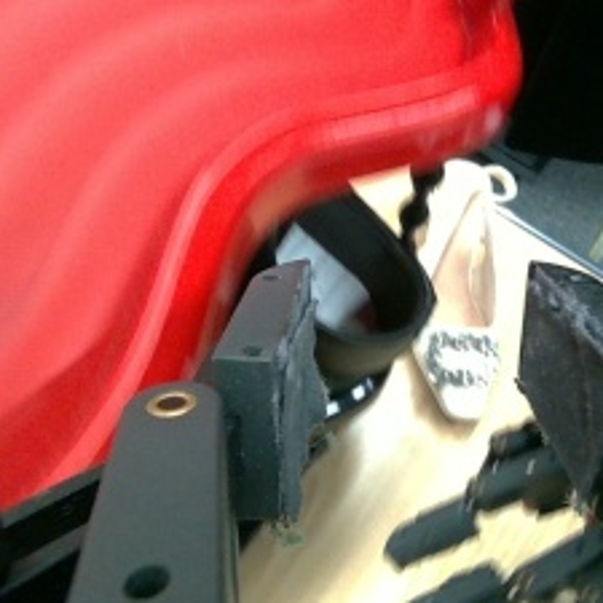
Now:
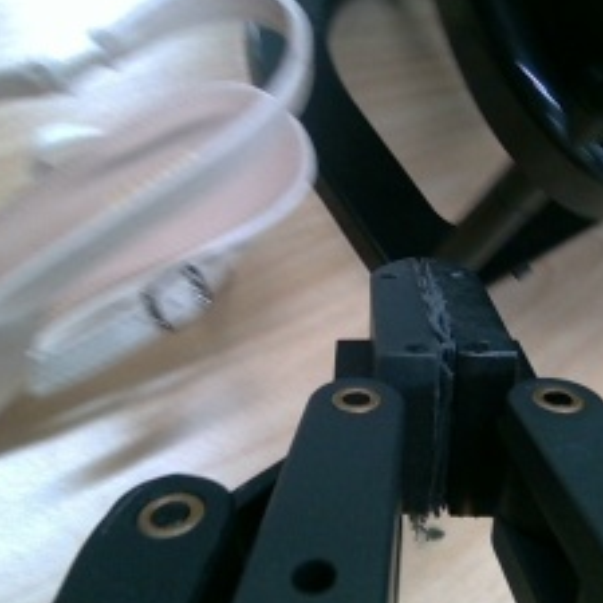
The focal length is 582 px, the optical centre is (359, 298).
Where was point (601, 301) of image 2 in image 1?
[272, 600]
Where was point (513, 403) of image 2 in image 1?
on the gripper
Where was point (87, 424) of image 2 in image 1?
out of view
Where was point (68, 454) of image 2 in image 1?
out of view
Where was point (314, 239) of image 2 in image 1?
out of view
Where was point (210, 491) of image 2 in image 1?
on the gripper
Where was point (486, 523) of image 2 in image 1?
out of view
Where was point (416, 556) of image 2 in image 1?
out of view
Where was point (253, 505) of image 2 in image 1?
on the gripper
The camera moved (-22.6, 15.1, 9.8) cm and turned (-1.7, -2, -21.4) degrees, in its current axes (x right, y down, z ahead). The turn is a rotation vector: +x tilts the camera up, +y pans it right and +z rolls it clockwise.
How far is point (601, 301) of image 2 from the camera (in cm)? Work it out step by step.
Same point in image 1: (272, 600)
Lens distortion: small
Without the rotation = (272, 600) rotated by (1.7, 2, 21.4) degrees = (195, 529)
Parallax in x = 195 - 601 = -406 px
Pixels from centre = 195 - 359 = -164 px
Depth = (focal length · move right - pixels from centre · move ahead) / parallax = (582 · (-22.6) - (-164) · 9.8) / (-406) = (-13153.2 - (-1607.2)) / (-406) = -11546 / (-406) = 28.4 cm
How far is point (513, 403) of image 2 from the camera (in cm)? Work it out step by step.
Same point in image 1: it moves with the camera, so can't triangulate
Depth by eye ≈ 7.5 cm
